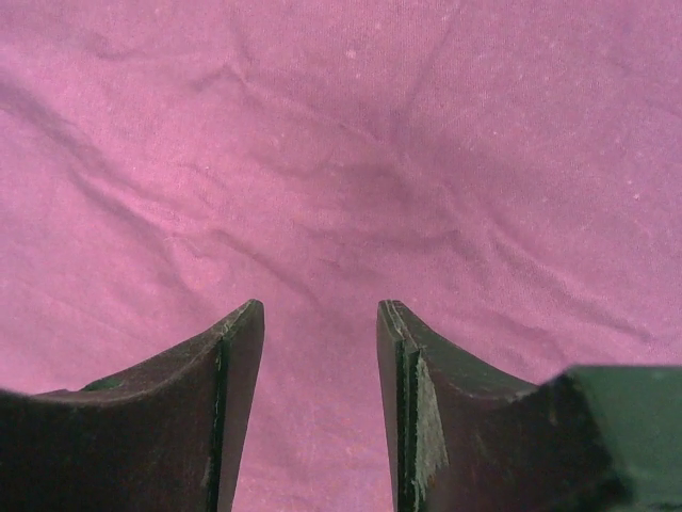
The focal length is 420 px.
Between pixel [460, 300] and pixel [382, 329], what's the distance? [centimeters] 9.4
Depth reading at pixel [264, 194]? [centimeters] 21.4
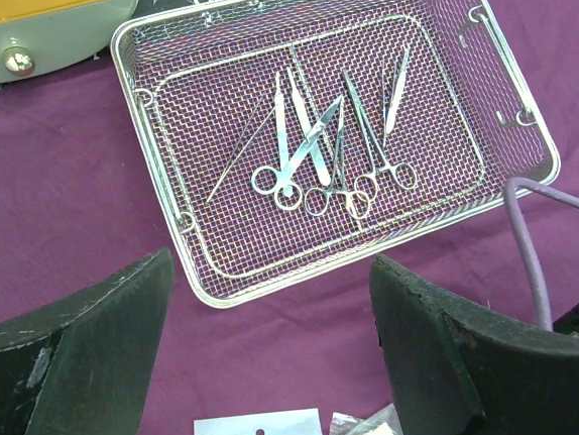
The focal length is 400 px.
Between pixel [215, 226] and pixel [480, 398], what's the distance? [centimeters] 31.6
Depth reading at pixel [39, 27]? [centimeters] 28.8
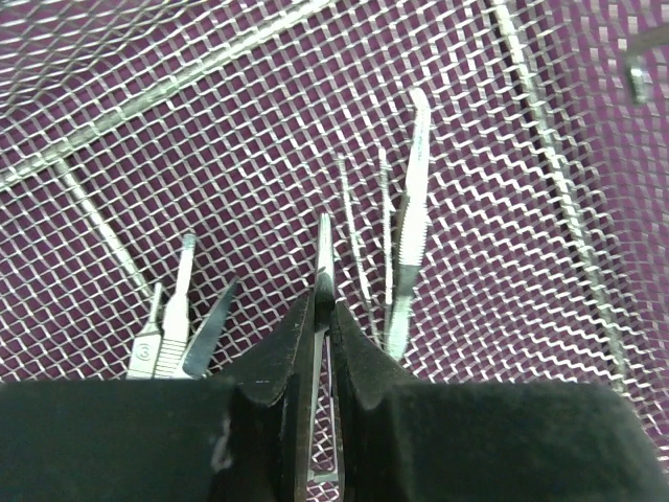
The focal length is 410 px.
Between pixel [349, 228] and pixel [20, 464], what's the distance? [centimeters] 12.2
Depth reading at pixel [359, 54]? [centimeters] 13.3
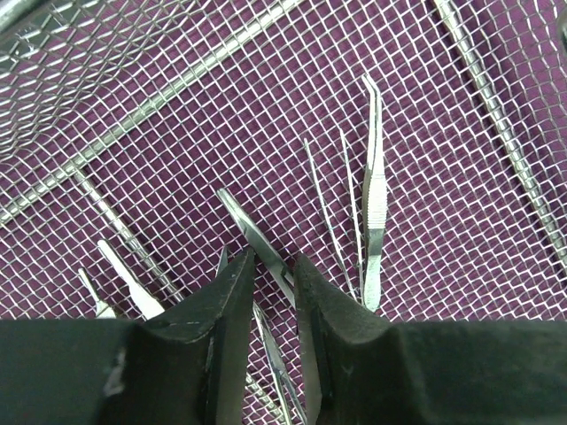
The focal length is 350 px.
Between pixel [443, 142] and pixel [249, 166], what's the distance? [centimeters] 8.1
Depth reading at pixel [443, 142]? [centimeters] 14.3
